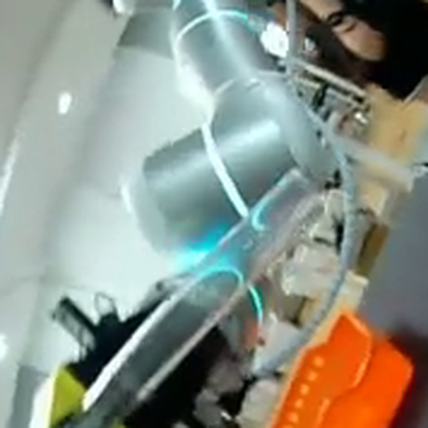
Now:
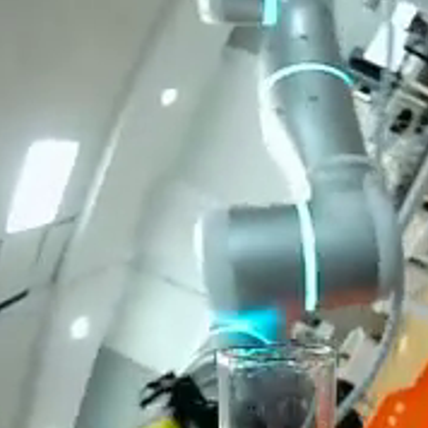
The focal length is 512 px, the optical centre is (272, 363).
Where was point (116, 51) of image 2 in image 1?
[10, 66]
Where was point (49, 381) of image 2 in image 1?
out of view
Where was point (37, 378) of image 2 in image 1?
out of view
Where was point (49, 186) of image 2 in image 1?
out of view
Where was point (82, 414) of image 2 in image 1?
out of view
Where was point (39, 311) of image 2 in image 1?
out of view
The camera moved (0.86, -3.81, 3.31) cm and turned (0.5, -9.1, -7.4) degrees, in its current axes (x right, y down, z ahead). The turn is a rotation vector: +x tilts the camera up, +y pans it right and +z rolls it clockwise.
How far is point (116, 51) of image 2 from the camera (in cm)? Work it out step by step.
In image 1: (10, 66)
Lens distortion: too large to triangulate
Estimated depth ≈ 288.6 cm
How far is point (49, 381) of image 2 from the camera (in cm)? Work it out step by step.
In image 1: out of view, so can't triangulate
Estimated depth ≈ 446.8 cm
